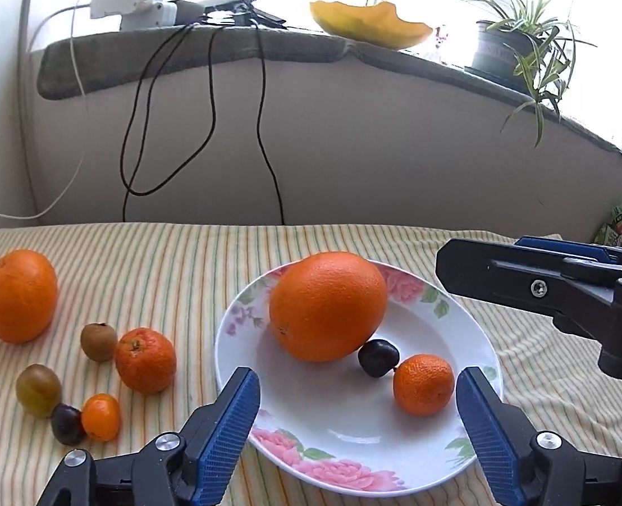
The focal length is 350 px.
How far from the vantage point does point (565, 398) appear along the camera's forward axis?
0.202 m

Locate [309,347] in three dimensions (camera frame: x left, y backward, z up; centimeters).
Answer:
(0.1, -18.8, -5.3)

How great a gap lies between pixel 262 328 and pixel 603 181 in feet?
2.585

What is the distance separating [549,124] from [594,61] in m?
1.292

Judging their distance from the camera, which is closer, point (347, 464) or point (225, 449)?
point (225, 449)

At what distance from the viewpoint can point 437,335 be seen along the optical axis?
232 mm

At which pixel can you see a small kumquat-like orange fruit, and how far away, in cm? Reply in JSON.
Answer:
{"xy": [101, 417], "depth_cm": 14.9}

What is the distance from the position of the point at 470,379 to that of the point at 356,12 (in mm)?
447

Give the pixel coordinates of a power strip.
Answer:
[132, 5]

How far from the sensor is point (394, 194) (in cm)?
52.1

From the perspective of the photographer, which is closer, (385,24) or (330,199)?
(385,24)

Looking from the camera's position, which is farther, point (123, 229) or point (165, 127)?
point (165, 127)

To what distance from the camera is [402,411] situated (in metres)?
0.190

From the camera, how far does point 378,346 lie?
0.205m

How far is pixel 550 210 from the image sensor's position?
58.3 centimetres

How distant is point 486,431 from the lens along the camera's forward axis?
0.228ft

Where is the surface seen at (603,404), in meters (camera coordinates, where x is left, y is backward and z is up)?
(-0.253, -0.196, -0.130)

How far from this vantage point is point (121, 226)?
0.318 metres

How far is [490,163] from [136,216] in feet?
1.855

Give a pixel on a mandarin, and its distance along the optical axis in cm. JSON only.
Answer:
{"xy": [145, 361], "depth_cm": 17.3}

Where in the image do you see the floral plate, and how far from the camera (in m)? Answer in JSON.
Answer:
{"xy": [348, 448], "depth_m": 0.163}
